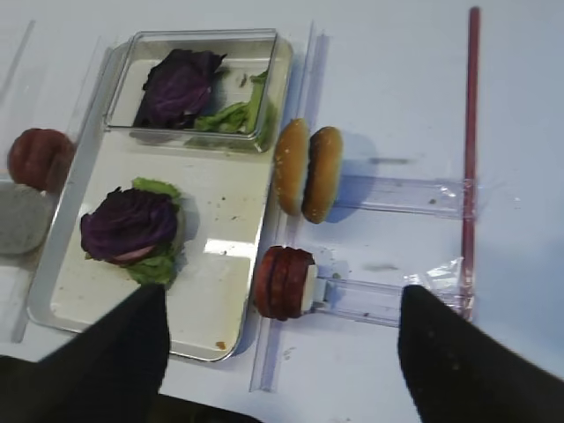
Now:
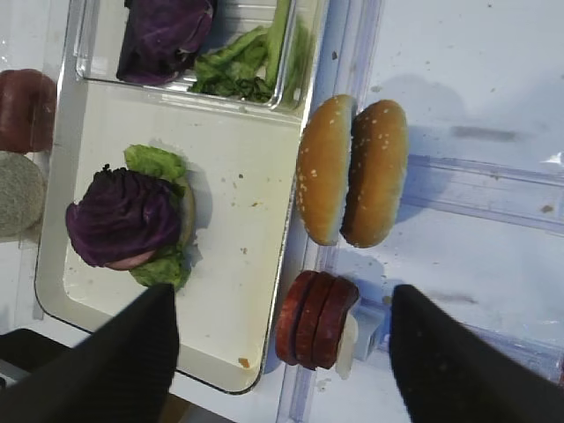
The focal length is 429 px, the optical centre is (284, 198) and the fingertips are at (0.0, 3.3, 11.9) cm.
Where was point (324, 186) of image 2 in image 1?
[294, 158]
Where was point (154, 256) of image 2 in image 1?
[153, 251]
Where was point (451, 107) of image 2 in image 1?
[367, 147]
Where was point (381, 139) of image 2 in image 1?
[326, 140]
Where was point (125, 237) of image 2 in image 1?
[133, 233]
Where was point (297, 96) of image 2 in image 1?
[266, 144]
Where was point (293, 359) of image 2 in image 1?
[268, 307]
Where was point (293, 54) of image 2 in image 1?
[265, 113]
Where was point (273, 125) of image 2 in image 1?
[249, 163]
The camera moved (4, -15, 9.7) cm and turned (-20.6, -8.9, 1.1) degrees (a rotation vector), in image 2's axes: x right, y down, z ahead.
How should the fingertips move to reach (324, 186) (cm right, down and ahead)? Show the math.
Match in image 1: (294, 158)
Lens distortion: small
With the camera's turn undone = (294, 158) rotated by (20.6, 8.9, -1.1) degrees = (365, -14)
Disparity in y = -14 − 186 = -200 px
Pixels from centre = -14 − 198 = -212 px
Depth = (focal length × move down − pixels from centre × move ahead) / disparity = (429 × (-15) − (-212) × 9.7) / (-200) = (-6435 − (-2056.4)) / (-200) = -4378.6 / (-200) = 21.9 cm
Right of the camera = (x − centre x) × depth / focal length = (324 − 284) × 21.9 / 429 = 2.0 cm
Down from the camera = (y − centre y) × depth / focal length = (186 − 198) × 21.9 / 429 = -0.6 cm
From the fingertips = (right, down, depth) − fingertips = (2.0, -0.6, 21.9) − (0.0, 3.3, 11.9) = (2.0, -3.9, 10.0) cm
Between the fingers? no
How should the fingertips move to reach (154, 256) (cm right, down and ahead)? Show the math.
Match in image 1: (153, 251)
Lens distortion: small
With the camera's turn undone = (153, 251) rotated by (20.6, 8.9, -1.1) degrees = (221, 97)
Disparity in y = 97 − 256 = -159 px
Pixels from centre = 97 − 198 = -101 px
Depth = (focal length × move down − pixels from centre × move ahead) / disparity = (429 × (-15) − (-101) × 9.7) / (-159) = (-6435 − (-979.7)) / (-159) = -5455.3 / (-159) = 34.3 cm
Right of the camera = (x − centre x) × depth / focal length = (154 − 284) × 34.3 / 429 = -10.4 cm
Down from the camera = (y − centre y) × depth / focal length = (256 − 198) × 34.3 / 429 = 4.6 cm
From the fingertips = (right, down, depth) − fingertips = (-10.4, 4.6, 34.3) − (0.0, 3.3, 11.9) = (-10.4, 1.3, 22.4) cm
Between the fingers? no
